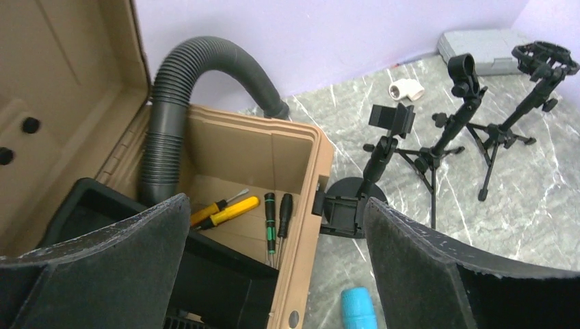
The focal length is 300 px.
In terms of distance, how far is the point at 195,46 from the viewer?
1.239ft

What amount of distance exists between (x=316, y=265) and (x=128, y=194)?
284 mm

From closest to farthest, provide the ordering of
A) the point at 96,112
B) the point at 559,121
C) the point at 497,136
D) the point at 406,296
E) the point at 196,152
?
the point at 406,296, the point at 96,112, the point at 196,152, the point at 497,136, the point at 559,121

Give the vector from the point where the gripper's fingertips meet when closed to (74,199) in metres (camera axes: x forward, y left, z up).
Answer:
(0.107, 0.182, -0.011)

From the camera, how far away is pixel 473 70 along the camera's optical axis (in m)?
0.362

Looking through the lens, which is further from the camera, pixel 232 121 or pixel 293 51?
pixel 293 51

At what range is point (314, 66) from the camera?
2.029 ft

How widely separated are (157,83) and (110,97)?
57mm

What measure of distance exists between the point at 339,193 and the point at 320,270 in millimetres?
130

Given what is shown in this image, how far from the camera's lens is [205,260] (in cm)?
38.6

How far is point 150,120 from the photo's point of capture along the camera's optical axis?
354 mm

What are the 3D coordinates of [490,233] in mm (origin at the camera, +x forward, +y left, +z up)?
(489, -337, -112)

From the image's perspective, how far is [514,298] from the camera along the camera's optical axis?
0.051 m

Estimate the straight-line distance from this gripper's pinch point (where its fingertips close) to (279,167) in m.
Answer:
0.300

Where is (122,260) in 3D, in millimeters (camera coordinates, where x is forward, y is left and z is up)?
(87, 50, -28)

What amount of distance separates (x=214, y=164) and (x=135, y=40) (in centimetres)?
21.9

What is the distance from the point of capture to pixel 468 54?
0.353 metres

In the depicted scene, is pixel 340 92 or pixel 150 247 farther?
pixel 340 92

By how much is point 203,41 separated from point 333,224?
29.0cm

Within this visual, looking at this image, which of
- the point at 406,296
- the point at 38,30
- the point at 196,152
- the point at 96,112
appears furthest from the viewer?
the point at 196,152

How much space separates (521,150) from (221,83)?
60.1cm

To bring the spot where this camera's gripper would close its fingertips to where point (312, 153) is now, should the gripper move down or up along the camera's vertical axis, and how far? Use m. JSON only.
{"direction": "up", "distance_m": 0.033}

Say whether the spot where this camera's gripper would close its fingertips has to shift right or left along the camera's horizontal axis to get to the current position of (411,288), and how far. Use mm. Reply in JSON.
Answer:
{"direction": "right", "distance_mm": 44}

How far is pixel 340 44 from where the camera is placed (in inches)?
23.69

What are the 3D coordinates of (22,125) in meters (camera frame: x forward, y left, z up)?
(0.216, 0.197, 0.030)

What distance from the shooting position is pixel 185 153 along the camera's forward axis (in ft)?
1.489
